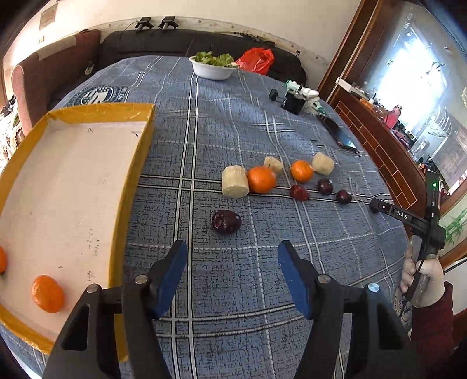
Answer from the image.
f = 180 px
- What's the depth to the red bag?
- 84.5 centimetres
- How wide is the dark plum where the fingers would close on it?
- 3.0 centimetres
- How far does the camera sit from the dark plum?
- 17.3 centimetres
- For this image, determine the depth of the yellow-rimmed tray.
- 16.6 centimetres
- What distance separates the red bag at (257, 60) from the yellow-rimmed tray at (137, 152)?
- 105.6 centimetres
